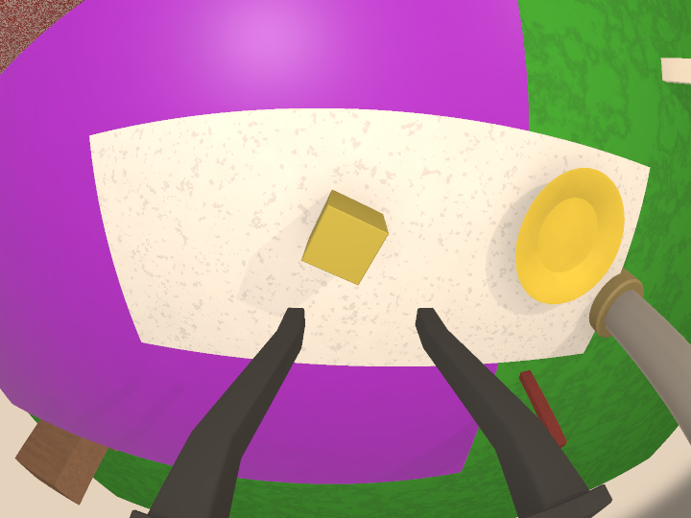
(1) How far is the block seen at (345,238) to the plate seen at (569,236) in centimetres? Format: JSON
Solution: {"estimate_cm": 23.0}
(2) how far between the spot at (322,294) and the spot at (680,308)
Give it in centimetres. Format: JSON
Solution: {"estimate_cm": 239.6}
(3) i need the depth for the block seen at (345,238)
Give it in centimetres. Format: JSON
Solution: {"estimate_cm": 21.9}
